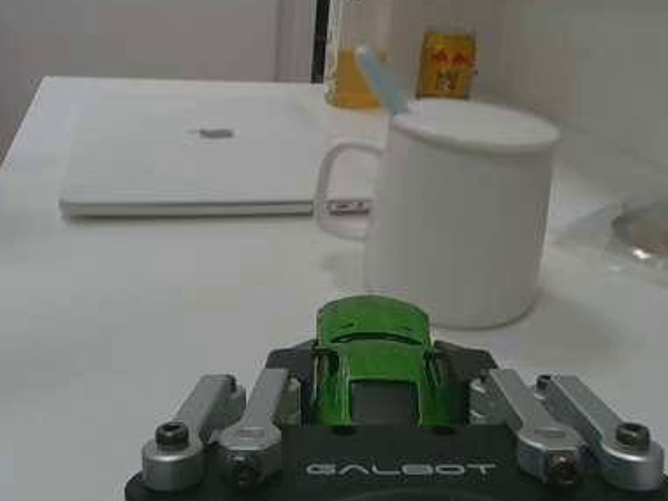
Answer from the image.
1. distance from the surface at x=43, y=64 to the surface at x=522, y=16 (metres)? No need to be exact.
1.89 metres
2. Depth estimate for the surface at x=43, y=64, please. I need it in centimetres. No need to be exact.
227 centimetres
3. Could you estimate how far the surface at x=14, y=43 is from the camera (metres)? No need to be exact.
2.24 metres
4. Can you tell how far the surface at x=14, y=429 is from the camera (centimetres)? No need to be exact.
25 centimetres
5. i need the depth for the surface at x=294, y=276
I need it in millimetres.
380 millimetres
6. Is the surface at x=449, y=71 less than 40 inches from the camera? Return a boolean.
true
